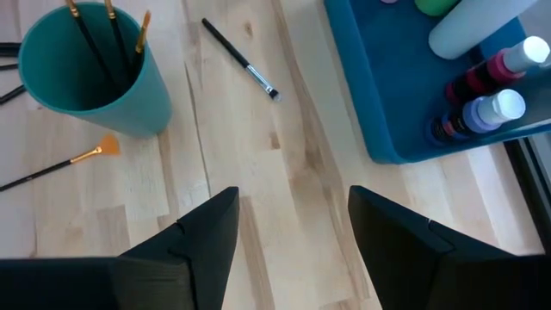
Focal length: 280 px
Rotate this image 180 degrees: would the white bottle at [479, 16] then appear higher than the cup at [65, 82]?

no

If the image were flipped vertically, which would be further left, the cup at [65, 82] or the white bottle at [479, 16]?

the cup

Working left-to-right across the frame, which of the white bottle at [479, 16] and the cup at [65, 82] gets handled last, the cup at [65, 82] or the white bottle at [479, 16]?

the white bottle

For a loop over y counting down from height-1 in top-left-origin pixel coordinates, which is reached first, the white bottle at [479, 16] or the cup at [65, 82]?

the cup

